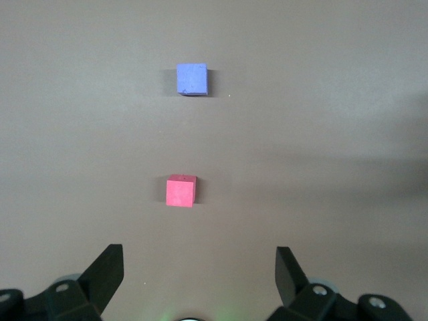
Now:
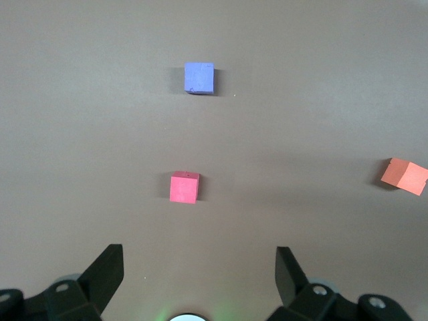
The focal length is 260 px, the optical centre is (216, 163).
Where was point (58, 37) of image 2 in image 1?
[49, 42]
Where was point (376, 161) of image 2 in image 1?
[377, 158]
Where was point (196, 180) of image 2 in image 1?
[192, 183]
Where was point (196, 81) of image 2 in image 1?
[189, 82]
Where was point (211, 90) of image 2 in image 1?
[205, 91]
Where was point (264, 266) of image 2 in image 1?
[265, 268]
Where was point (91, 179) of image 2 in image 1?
[87, 185]
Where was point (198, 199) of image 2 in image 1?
[195, 202]
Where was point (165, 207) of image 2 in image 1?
[163, 211]
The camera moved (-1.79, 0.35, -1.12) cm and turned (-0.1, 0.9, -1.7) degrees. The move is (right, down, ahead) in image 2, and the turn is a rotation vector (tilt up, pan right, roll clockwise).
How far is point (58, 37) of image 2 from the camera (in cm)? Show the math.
Same point in image 1: (49, 42)
Lens distortion: small
With the camera's turn undone = (49, 42) rotated by (0.1, -0.9, 1.7) degrees = (47, 35)
Disparity in x = 47 - 58 = -11 px
Pixels from centre = 47 - 216 = -169 px
Depth = (focal length * move right - pixels from centre * move ahead) / disparity = (260 * (-1.79) - (-169) * (-1.12)) / (-11) = (-465.4 - 189.28) / (-11) = -654.68 / (-11) = 59.5 cm
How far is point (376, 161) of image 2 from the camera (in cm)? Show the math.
Same point in image 1: (377, 158)
Lens distortion: small
With the camera's turn undone = (377, 158) rotated by (0.1, -0.9, 1.7) degrees = (371, 162)
Disparity in x = 371 - 376 = -5 px, too small to triangulate
Depth by eye ≈ 63.7 cm
